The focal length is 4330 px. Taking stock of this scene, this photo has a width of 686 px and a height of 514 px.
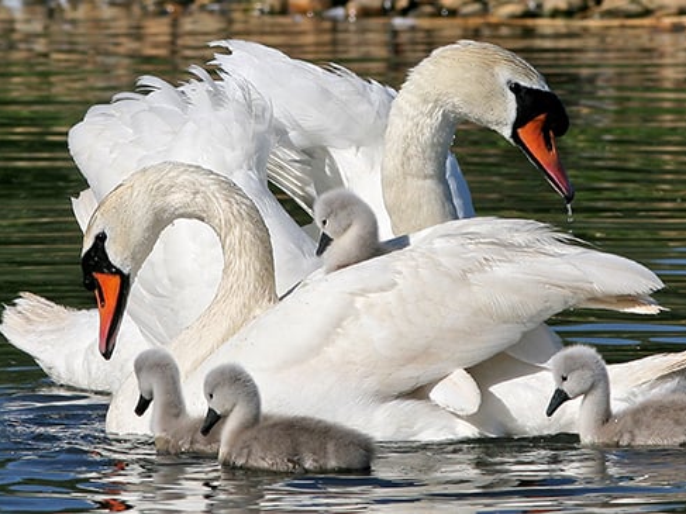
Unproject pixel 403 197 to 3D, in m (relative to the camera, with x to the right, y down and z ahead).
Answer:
(0.26, -0.25, 18.31)

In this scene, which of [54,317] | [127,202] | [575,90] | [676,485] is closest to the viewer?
[676,485]

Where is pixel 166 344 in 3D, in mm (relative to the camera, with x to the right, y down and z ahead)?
(-682, 338, 16754)

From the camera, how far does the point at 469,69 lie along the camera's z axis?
18.1 metres

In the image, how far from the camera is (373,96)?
65.4ft

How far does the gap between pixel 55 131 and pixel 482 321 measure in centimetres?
2009

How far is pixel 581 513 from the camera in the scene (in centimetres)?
1272

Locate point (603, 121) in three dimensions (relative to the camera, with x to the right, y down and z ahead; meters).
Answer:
(2.12, -1.10, 35.24)

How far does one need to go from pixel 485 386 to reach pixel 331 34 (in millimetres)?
37595

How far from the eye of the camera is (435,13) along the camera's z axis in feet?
196

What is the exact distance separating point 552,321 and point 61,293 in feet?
9.61

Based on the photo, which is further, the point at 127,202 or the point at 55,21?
the point at 55,21

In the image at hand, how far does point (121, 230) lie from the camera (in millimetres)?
15801

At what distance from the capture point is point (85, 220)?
19678 mm

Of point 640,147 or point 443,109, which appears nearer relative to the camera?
point 443,109

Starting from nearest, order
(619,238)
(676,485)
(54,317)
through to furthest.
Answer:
(676,485)
(54,317)
(619,238)

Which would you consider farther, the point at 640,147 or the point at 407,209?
the point at 640,147

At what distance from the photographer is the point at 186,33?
5407cm

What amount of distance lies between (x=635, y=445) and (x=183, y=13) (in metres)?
48.7

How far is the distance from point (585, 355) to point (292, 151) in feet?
18.5

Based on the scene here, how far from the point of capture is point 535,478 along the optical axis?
13716mm

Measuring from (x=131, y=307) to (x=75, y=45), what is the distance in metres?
32.7

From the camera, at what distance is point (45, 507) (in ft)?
42.9
